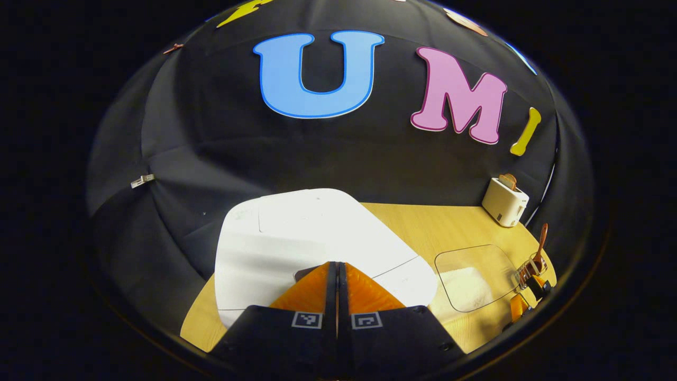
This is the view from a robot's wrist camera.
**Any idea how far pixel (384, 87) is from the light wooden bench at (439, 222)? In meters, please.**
approx. 0.525 meters

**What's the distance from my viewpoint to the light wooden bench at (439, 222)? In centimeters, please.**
approx. 52.9 centimeters

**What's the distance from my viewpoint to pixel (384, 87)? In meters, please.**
approx. 0.322 meters

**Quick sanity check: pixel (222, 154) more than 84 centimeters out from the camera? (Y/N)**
N

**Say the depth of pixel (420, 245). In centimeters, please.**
approx. 44.3 centimeters

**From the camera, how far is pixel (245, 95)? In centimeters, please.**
approx. 33.2 centimeters

